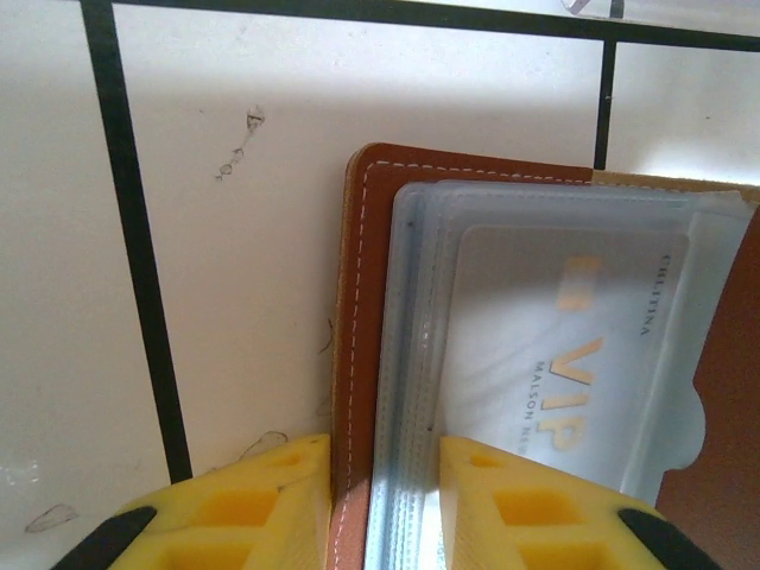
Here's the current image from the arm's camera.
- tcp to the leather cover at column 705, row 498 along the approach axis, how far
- 0.009 metres
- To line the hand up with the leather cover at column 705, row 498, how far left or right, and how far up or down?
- right by 0.077 metres, then down by 0.022 metres
